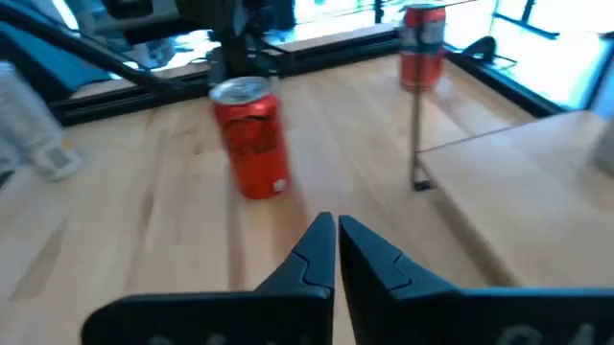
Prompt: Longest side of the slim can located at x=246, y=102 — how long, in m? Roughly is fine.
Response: 0.13 metres.

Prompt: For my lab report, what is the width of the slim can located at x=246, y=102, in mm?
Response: 57 millimetres.

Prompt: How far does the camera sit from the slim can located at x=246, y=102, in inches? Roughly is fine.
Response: 11 inches.

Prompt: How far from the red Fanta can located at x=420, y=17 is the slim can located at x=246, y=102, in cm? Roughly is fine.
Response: 28 centimetres.

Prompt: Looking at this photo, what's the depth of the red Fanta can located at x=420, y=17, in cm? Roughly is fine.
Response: 41 centimetres.

